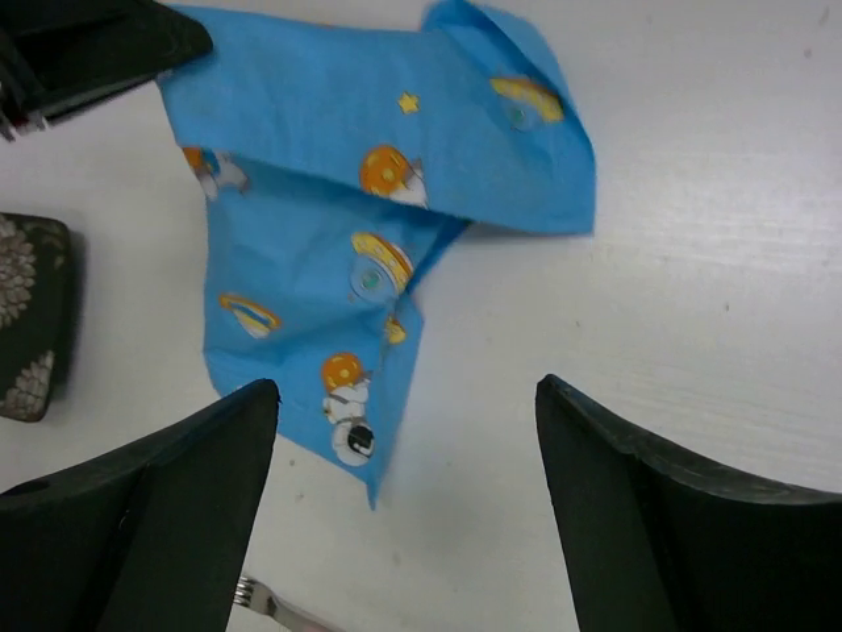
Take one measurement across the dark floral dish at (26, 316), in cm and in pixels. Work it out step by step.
Real size ≈ 18.8 cm
Edge pixels: (39, 217), (39, 420)
Apparent size = 420 - 217 = 203 px
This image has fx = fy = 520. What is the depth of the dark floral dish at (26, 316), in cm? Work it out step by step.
Distance from the camera = focal length · real size / apparent size = 520 · 18.8 / 203 = 48.2 cm
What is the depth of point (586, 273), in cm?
33.4
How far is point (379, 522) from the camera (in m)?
0.378
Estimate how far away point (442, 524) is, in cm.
36.1
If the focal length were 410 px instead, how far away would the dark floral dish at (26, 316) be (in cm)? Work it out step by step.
Distance from the camera = focal length · real size / apparent size = 410 · 18.8 / 203 = 38.0 cm
